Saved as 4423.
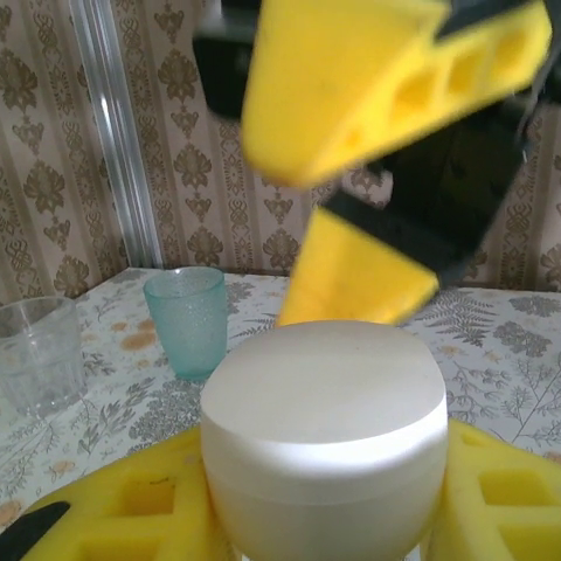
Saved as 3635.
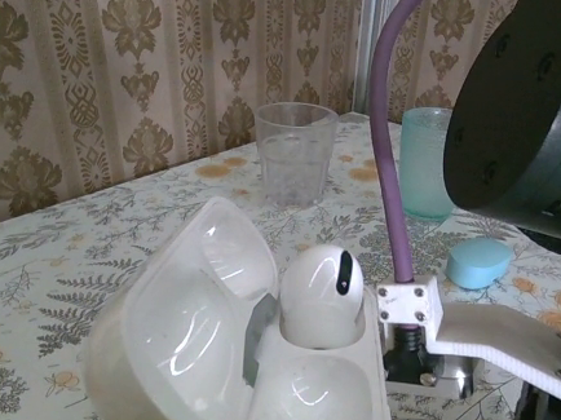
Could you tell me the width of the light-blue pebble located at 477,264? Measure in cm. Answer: 5.0
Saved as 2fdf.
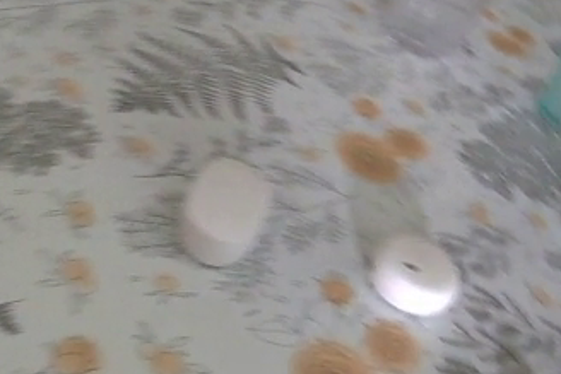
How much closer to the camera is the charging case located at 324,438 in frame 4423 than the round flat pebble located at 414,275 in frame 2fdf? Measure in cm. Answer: 27.9
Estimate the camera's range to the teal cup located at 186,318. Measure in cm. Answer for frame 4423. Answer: 42.1
